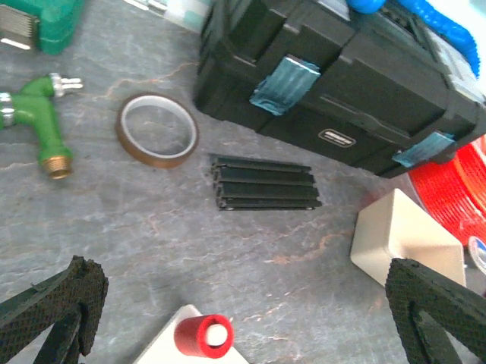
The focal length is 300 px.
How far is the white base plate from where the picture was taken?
24.4 cm
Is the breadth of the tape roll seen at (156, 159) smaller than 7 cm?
no
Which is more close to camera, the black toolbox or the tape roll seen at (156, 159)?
the tape roll
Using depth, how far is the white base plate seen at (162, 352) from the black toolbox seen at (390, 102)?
36.0 cm
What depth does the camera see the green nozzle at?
25.5 cm
